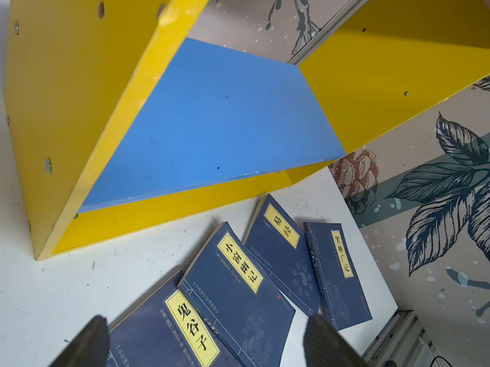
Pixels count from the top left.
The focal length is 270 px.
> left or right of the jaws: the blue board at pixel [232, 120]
right
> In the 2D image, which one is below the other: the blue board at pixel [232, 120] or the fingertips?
the fingertips
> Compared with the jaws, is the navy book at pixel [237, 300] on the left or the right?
right
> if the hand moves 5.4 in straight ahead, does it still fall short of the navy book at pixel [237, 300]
yes
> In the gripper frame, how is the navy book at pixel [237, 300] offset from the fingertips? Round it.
right 0.05 m, down 0.25 m and forward 0.21 m
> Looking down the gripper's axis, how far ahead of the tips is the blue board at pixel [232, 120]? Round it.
0.29 m
